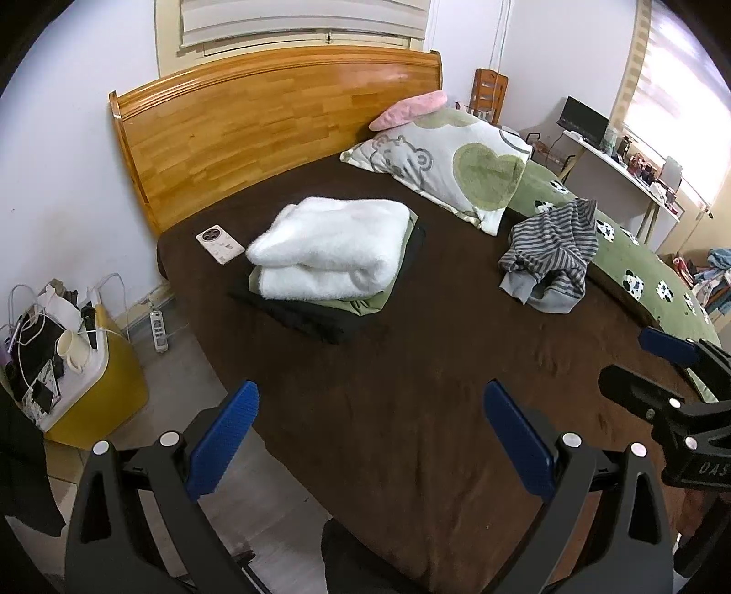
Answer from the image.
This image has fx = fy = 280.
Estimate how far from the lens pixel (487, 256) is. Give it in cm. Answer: I'd estimate 74.9 centimeters.
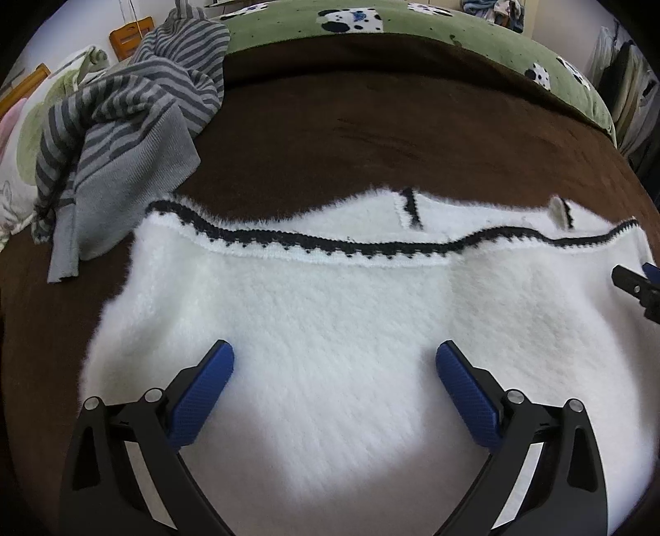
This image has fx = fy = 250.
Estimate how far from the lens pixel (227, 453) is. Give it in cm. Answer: I'd estimate 9.0 centimeters.
